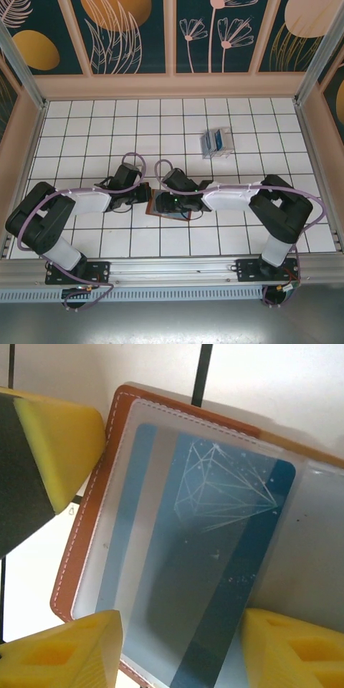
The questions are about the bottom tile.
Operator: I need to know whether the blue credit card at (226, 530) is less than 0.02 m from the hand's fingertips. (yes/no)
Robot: no
